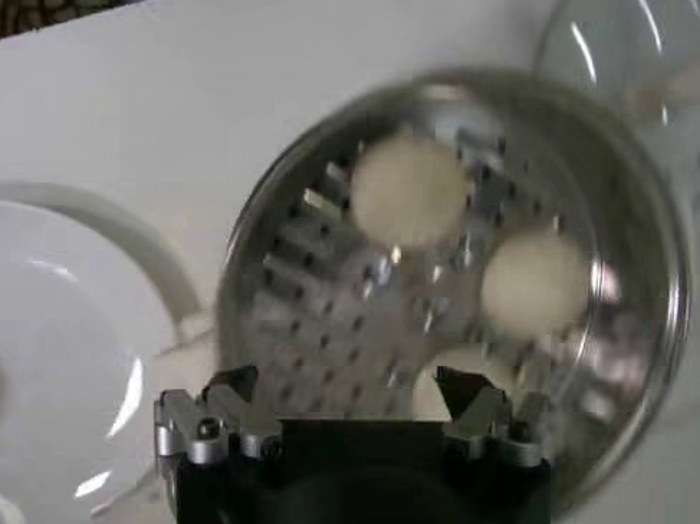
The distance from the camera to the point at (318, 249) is 32.1 centimetres.
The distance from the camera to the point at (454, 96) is 29.2 centimetres.
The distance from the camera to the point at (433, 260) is 33.7 centimetres.
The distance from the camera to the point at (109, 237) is 42.9 centimetres.
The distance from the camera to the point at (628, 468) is 59.5 centimetres.
